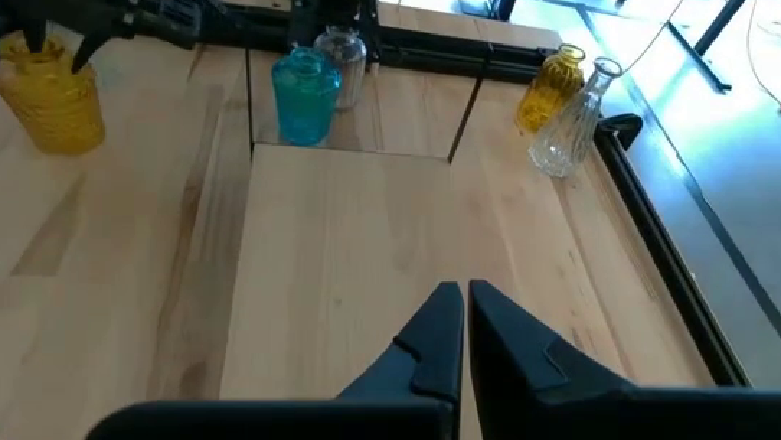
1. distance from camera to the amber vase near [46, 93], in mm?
roughly 393 mm
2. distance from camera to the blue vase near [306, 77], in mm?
roughly 477 mm
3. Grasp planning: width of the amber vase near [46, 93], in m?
roughly 0.076 m
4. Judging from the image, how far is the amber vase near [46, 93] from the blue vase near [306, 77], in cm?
roughly 22.0 cm
